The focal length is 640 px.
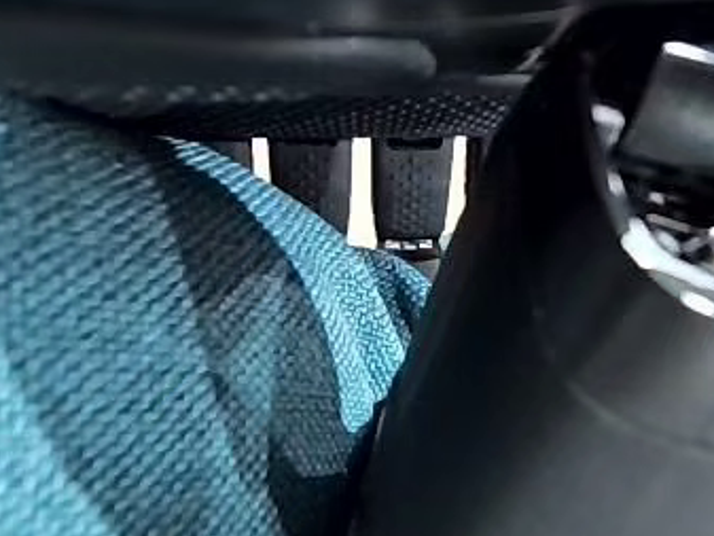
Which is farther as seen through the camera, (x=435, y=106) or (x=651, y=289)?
(x=435, y=106)

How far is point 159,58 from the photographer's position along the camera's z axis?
0.227ft

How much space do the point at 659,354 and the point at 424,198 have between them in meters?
0.077

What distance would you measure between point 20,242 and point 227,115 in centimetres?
2.9

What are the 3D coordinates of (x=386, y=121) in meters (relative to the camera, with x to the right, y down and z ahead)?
(0.004, -0.021, 0.088)

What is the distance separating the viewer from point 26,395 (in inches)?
2.83

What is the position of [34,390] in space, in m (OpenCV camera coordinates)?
(-0.035, 0.013, 0.073)

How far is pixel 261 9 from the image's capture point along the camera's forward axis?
0.064 m

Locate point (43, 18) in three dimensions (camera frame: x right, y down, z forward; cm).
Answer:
(-3.2, -2.5, 6.4)

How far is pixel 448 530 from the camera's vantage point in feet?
0.292

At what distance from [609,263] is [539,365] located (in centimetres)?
1.6

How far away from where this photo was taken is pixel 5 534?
0.069m

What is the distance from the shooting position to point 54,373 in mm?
74

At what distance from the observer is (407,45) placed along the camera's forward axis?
7.1 cm

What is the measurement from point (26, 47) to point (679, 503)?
8.9 centimetres

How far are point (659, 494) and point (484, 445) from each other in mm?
21

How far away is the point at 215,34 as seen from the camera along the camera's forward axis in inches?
2.64

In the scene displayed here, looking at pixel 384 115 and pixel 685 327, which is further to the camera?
pixel 384 115

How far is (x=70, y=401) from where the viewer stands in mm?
75

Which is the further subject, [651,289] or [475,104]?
[475,104]
